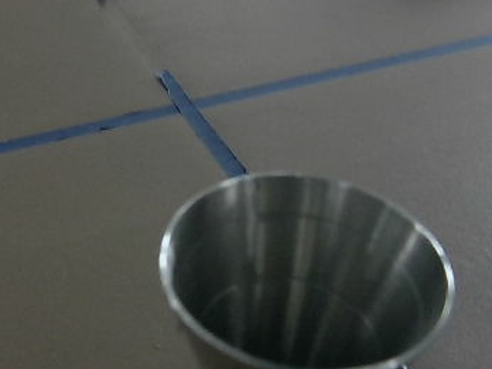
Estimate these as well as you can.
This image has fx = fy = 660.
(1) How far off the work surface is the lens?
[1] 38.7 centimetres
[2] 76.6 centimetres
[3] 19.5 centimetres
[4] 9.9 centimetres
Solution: [3] 19.5 centimetres
